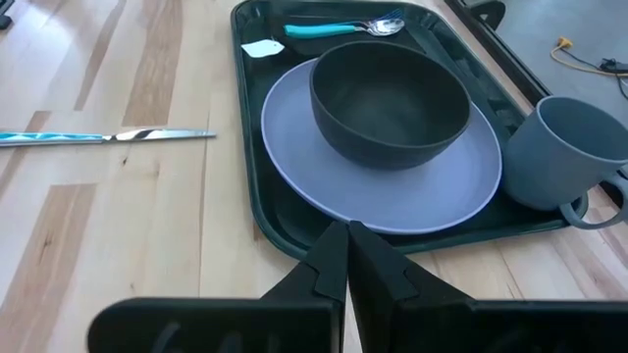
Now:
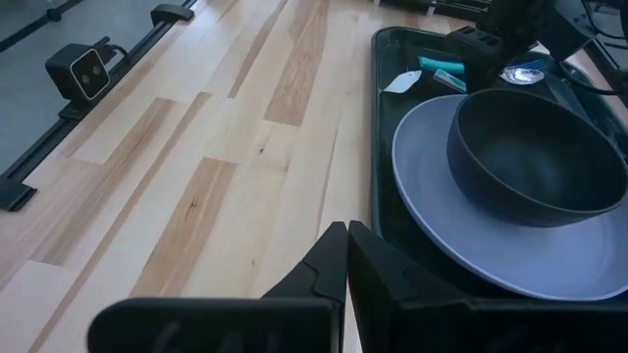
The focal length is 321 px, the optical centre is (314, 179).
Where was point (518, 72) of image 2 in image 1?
[380, 23]
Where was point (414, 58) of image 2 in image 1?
[279, 28]
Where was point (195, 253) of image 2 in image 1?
[58, 296]
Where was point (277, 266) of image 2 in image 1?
[160, 281]
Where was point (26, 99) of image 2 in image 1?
out of view
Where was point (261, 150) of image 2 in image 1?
[124, 161]
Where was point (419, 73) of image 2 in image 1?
[281, 41]
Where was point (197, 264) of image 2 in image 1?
[63, 308]
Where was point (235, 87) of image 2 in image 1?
[82, 97]
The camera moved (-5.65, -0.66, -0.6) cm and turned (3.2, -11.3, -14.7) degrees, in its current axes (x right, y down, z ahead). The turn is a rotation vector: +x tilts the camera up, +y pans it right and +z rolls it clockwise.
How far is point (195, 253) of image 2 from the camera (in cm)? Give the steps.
Same point in image 1: (58, 296)
Lens distortion: small
Corrected for the turn = (58, 296) rotated by (-3.2, 11.3, 14.7) degrees = (125, 246)
Parallax in x = 125 − 195 = -70 px
Pixels from centre = 125 − 314 = -189 px
Depth = (focal length × move right − pixels from centre × move ahead) ÷ parallax = (321 × (-5.65) − (-189) × (-0.6)) ÷ (-70) = (-1813.65 − 113.4) ÷ (-70) = -1927.05 ÷ (-70) = 27.5 cm
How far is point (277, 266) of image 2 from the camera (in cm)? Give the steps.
Same point in image 1: (160, 281)
Lens distortion: small
Corrected for the turn = (160, 281) rotated by (-3.2, 11.3, 14.7) degrees = (209, 260)
Parallax in x = 209 − 277 = -68 px
Pixels from centre = 209 − 314 = -105 px
Depth = (focal length × move right − pixels from centre × move ahead) ÷ parallax = (321 × (-5.65) − (-105) × (-0.6)) ÷ (-68) = (-1813.65 − 63) ÷ (-68) = -1876.65 ÷ (-68) = 27.6 cm
